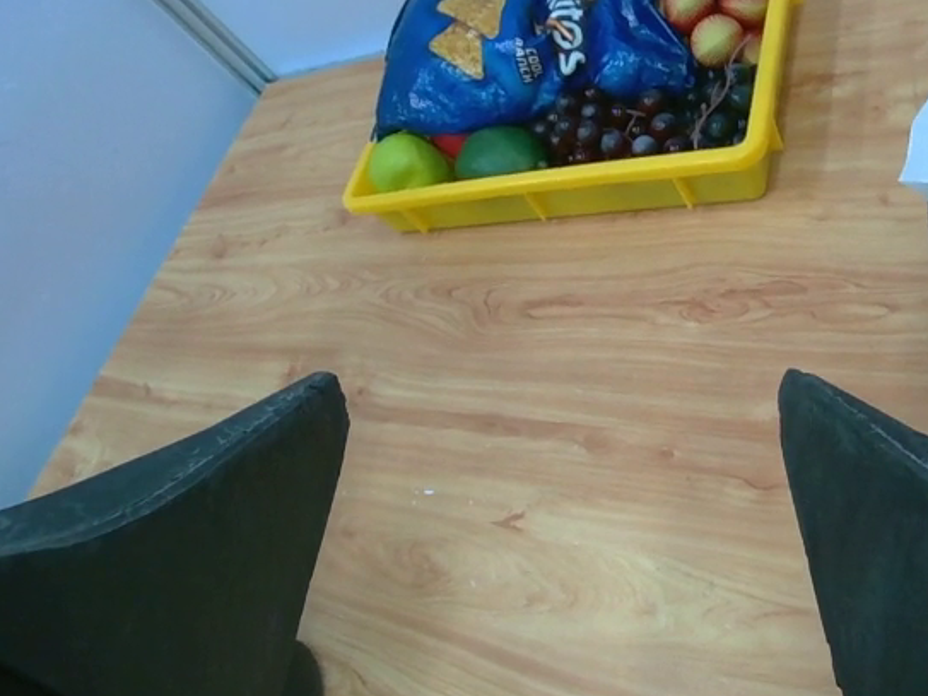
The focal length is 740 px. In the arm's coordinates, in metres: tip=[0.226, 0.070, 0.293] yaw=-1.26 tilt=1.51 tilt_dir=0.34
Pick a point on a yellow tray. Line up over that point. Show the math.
Yellow tray: at (713, 175)
Spot straight below the gripper: (807, 647)
Error right in the image ~ 0.000 m
Error up in the image ~ 0.284 m
Image right, in the arm's axes = (cos(yaw), sin(yaw)) = (cos(-1.26), sin(-1.26)) = (0.306, -0.952)
Image up, in the arm's axes = (-sin(yaw), cos(yaw)) = (0.952, 0.306)
Move = error right * image right + error up * image up = 0.000 * (0.306, -0.952) + 0.284 * (0.952, 0.306) = (0.270, 0.087) m
New position = tip + move = (0.226, 0.070) + (0.270, 0.087) = (0.496, 0.157) m
Length of the move = sqrt(0.270**2 + 0.087**2) = 0.284 m
Lined up before the move (within 0.02 m)? 0.284 >= 0.02, so no
